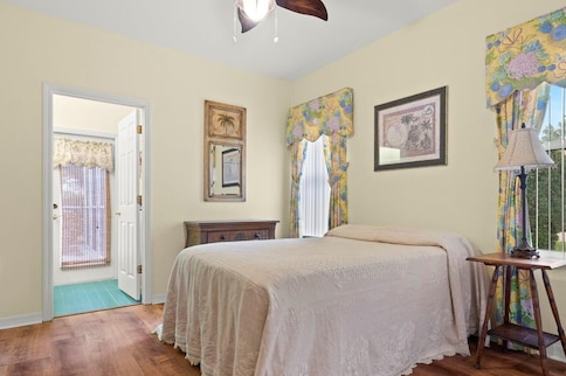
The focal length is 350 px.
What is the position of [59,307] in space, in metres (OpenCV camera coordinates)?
(-2.16, 1.17, 3.51)

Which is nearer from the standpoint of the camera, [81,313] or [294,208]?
[81,313]

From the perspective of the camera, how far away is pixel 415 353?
206cm

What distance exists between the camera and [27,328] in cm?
293

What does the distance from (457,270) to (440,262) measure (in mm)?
164

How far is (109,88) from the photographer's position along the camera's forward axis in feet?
11.5

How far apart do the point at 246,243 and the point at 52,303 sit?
187cm

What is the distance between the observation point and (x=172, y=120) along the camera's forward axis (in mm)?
3860

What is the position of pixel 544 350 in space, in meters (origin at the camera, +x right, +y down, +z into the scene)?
(1.41, 0.88, 1.76)

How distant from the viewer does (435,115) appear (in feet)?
9.53

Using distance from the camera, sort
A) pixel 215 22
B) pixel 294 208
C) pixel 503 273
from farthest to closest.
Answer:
pixel 294 208 > pixel 215 22 > pixel 503 273

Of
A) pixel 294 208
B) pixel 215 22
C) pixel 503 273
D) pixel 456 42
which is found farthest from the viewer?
pixel 294 208

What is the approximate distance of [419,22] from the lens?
307 cm

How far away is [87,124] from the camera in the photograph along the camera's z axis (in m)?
4.84

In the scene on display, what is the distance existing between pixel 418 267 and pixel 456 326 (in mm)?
537

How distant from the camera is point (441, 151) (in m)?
2.84

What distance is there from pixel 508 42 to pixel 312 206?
2.57m

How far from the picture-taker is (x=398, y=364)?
194cm

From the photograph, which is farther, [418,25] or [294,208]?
[294,208]

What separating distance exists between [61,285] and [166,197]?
2004 mm

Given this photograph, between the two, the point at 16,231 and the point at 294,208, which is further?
the point at 294,208

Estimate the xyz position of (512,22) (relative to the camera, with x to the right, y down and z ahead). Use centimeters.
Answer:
(161, -116, 241)

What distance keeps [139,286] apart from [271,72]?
289 centimetres
